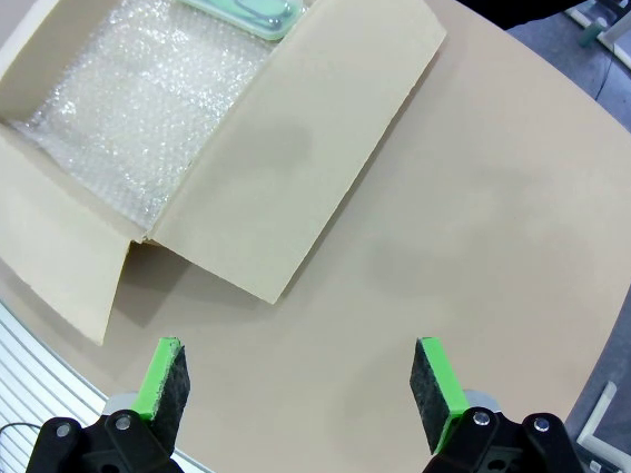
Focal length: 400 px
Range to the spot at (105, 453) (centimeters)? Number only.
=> 8.4
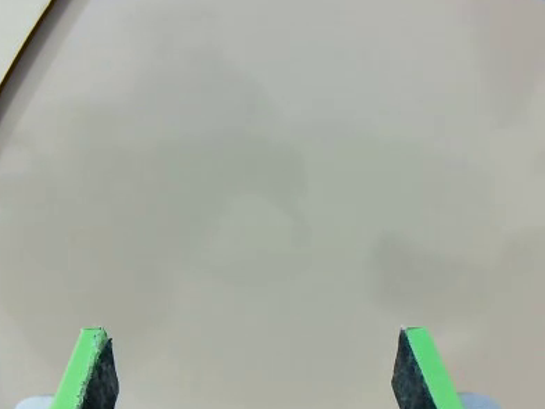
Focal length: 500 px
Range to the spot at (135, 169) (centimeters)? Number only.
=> 37.8
